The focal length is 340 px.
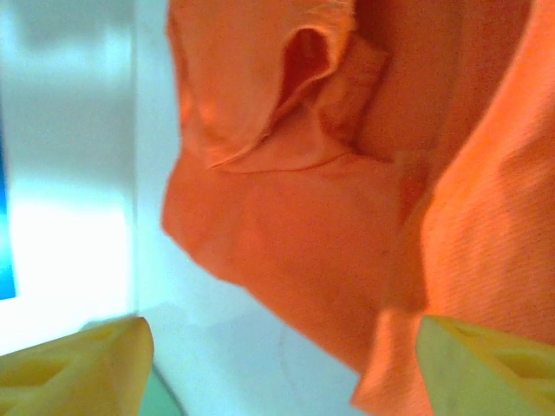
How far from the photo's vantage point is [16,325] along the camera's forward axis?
40.2 centimetres

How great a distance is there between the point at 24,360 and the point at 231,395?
0.801 ft

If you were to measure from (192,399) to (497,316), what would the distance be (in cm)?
32.4

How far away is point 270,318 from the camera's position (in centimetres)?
22.8

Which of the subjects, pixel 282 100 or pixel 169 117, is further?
pixel 169 117

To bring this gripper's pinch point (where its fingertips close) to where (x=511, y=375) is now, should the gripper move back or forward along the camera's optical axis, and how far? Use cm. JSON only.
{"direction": "back", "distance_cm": 3.2}

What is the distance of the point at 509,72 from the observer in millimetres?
94

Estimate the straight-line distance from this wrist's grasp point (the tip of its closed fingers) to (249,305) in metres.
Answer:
0.16

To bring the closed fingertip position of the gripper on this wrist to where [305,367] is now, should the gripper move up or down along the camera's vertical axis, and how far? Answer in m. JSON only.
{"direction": "down", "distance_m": 0.062}

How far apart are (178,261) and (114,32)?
282 mm

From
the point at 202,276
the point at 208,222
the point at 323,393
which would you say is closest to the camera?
the point at 323,393

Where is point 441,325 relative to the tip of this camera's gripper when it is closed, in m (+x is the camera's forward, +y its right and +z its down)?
(-0.011, 0.038, -0.006)

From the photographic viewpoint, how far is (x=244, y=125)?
0.21m

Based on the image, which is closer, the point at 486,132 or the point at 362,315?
the point at 486,132

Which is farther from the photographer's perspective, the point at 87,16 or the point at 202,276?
the point at 87,16

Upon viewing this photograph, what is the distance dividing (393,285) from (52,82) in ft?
1.38

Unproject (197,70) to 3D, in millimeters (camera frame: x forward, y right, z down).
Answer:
(243, -58, -98)

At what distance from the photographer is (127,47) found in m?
0.41

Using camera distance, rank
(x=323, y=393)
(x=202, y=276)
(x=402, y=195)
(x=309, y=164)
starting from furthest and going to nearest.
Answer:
(x=202, y=276) > (x=323, y=393) > (x=309, y=164) > (x=402, y=195)

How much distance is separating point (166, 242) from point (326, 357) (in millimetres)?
228

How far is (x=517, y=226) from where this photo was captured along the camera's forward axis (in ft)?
0.34

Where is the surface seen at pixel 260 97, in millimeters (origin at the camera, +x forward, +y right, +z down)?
(180, -9, -58)

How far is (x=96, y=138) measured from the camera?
1.347ft

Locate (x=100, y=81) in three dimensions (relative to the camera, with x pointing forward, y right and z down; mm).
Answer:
(400, -210, -149)

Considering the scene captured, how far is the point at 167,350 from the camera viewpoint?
385 mm

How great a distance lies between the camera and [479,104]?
0.376 ft

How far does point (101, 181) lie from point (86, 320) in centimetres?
18.7
